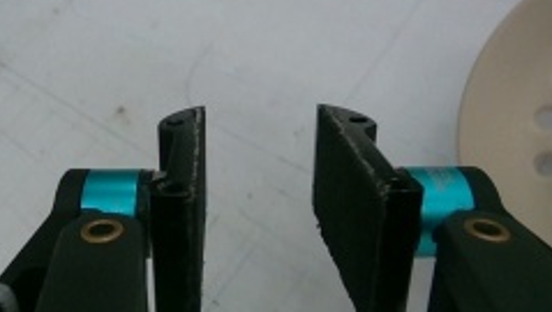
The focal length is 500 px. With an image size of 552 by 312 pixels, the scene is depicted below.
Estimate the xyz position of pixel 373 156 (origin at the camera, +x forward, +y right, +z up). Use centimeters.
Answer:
(8.6, 1.6, 0.0)

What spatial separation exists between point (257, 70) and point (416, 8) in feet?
0.231

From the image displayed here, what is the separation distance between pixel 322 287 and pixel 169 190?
3.83 inches

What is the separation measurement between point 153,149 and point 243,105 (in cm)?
4.3

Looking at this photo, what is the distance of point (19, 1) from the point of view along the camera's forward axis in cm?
31.6

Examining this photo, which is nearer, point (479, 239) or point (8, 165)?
point (479, 239)

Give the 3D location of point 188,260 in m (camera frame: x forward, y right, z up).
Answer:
(0.079, -0.014, -0.016)

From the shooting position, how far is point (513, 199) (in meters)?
0.147

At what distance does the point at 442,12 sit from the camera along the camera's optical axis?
0.209 metres

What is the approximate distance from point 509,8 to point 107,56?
186mm

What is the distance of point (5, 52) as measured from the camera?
28.7 cm

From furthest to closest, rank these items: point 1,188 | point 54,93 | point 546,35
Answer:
1. point 54,93
2. point 1,188
3. point 546,35

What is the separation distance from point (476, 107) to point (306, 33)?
3.71 inches

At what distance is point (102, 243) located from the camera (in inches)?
2.54

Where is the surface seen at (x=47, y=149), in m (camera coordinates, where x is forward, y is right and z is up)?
(0.231, -0.110, 0.003)

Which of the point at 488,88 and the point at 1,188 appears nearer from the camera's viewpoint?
the point at 488,88

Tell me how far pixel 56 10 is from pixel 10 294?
0.909 ft

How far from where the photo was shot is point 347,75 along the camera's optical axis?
8.05 inches

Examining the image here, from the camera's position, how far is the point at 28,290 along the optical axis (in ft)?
0.222

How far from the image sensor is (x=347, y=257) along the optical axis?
93 millimetres

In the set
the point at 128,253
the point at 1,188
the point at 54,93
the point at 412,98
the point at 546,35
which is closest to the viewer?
the point at 128,253

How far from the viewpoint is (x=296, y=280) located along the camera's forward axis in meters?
0.165

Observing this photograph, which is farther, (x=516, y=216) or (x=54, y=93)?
(x=54, y=93)
